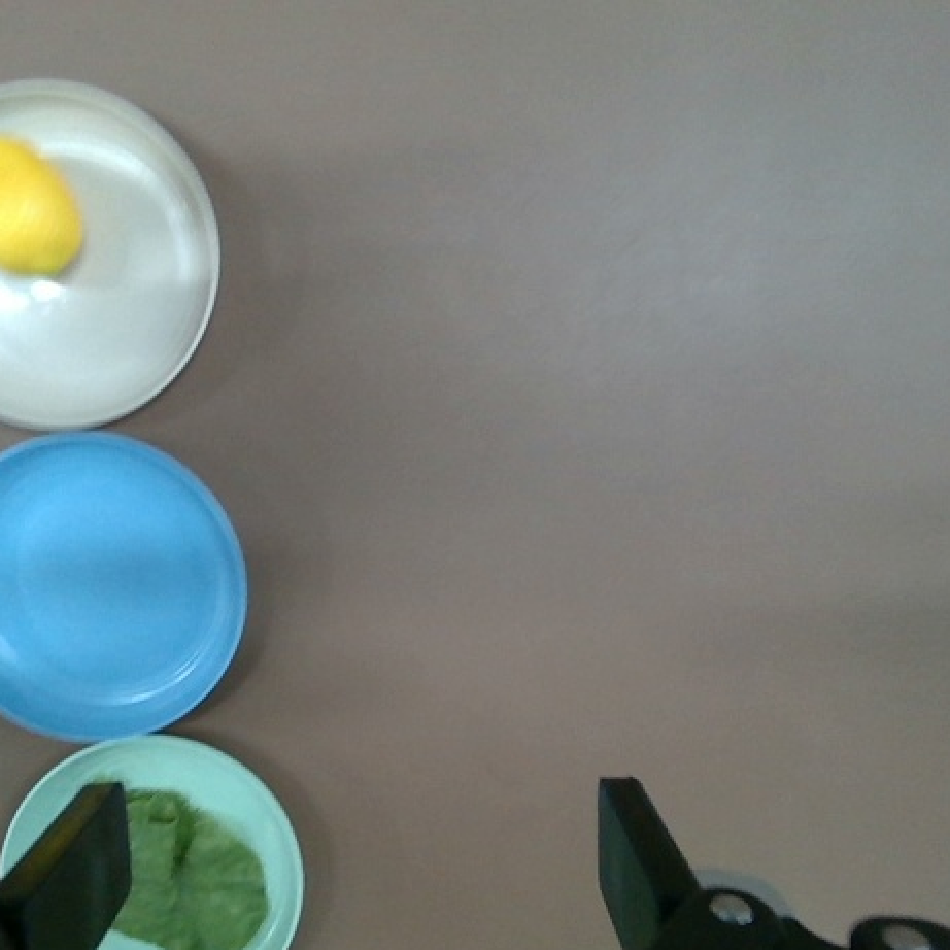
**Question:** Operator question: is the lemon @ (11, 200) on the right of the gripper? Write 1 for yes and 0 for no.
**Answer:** 0

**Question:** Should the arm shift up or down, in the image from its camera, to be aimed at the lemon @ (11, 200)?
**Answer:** Up.

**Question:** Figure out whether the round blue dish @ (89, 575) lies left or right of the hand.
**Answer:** Left.

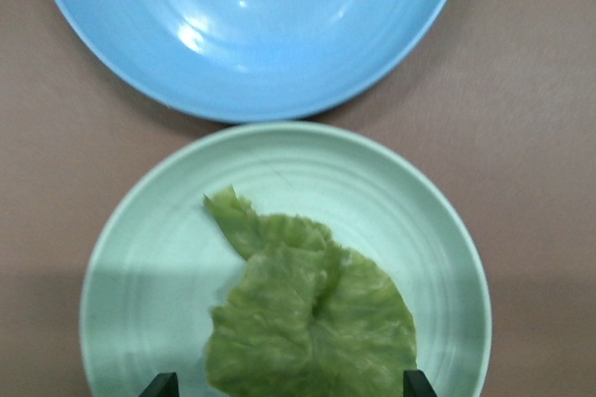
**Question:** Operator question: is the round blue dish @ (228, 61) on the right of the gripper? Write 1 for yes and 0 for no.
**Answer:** 0

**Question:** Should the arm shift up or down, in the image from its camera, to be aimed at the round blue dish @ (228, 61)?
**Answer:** Up.

